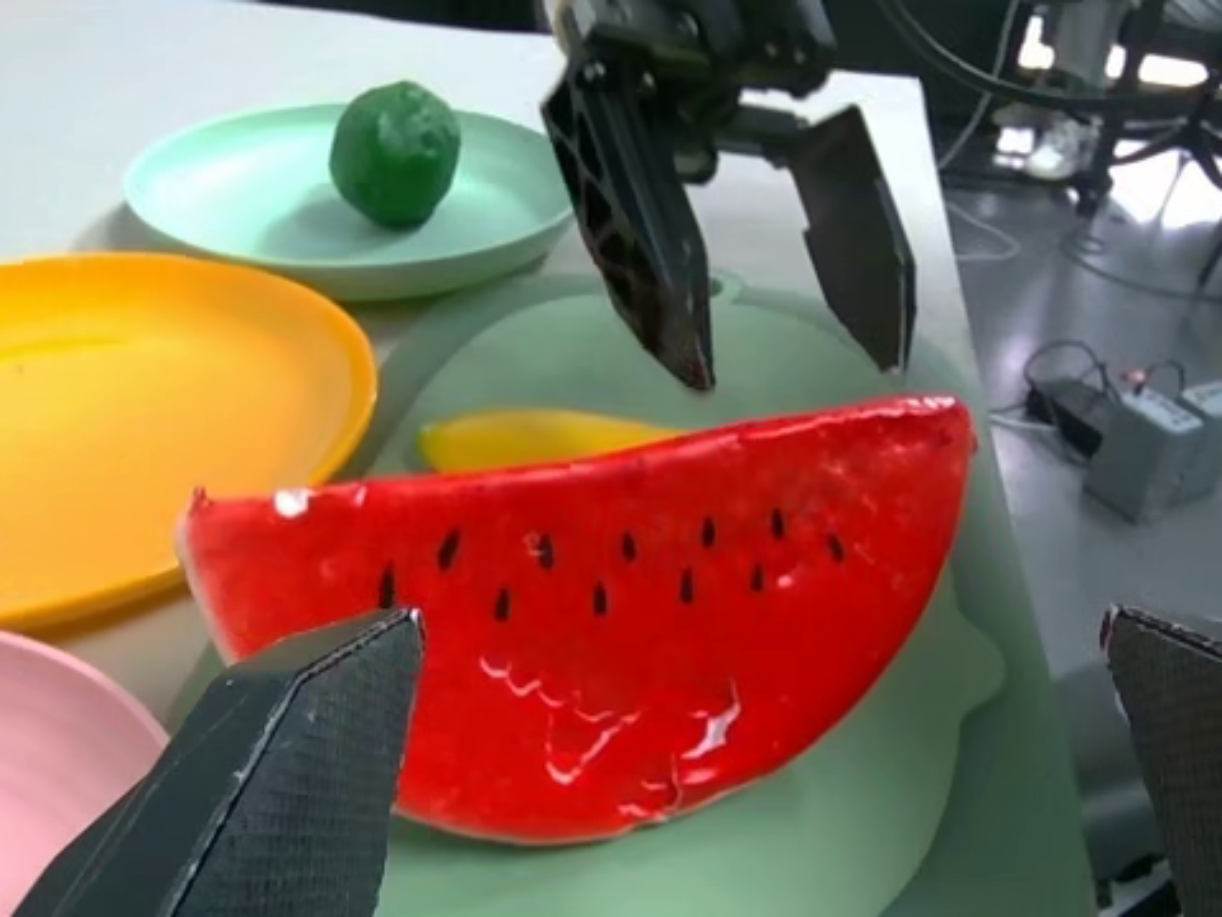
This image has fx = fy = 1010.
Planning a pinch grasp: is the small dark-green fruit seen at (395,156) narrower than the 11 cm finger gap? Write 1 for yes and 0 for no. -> 1
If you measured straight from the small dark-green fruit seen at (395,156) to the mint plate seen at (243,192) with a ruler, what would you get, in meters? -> 0.090 m
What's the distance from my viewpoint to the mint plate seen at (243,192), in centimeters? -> 44.8 cm
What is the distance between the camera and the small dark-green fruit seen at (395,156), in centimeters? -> 40.7 cm
